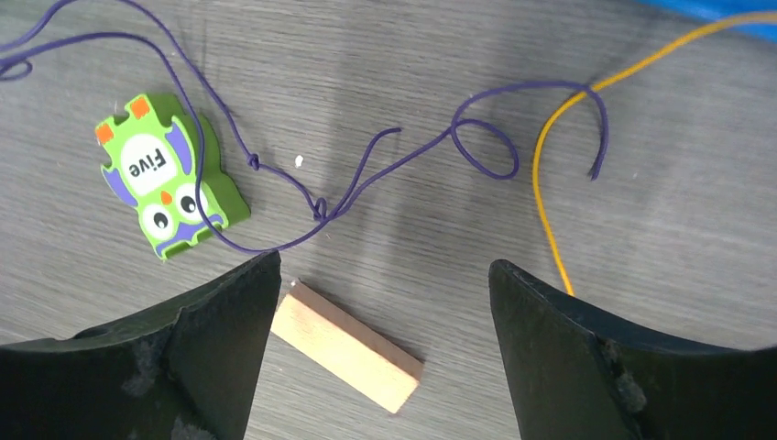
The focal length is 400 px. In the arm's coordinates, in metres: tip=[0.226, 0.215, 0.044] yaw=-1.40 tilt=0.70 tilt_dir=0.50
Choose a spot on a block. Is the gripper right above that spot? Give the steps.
Block: pixel (314, 325)
Where the gripper would land: (403, 242)
Offset right in the picture ≈ -0.039 m
Offset up in the picture ≈ -0.040 m
Picture right, in the arm's axes = (cos(yaw), sin(yaw)) = (cos(-1.40), sin(-1.40)) = (0.170, -0.985)
Picture up, in the arm's axes = (-sin(yaw), cos(yaw)) = (0.985, 0.170)
Move = offset right × picture right + offset up × picture up = -0.039 × (0.170, -0.985) + (-0.040) × (0.985, 0.170) = (-0.046, 0.032) m
New position = tip + move = (0.226, 0.215) + (-0.046, 0.032) = (0.180, 0.247) m
Length of the move = √((-0.046)² + 0.032²) = 0.056 m
Lined up (within 0.02 m)? 0.056 ≥ 0.02, so no
